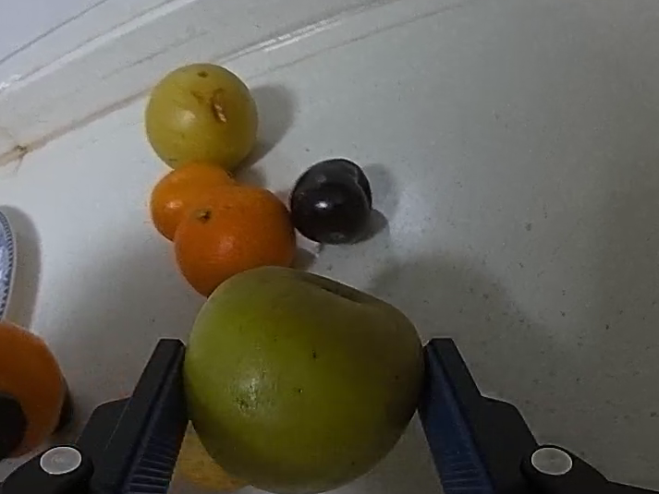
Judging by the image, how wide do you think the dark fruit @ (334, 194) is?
2.6 cm wide.

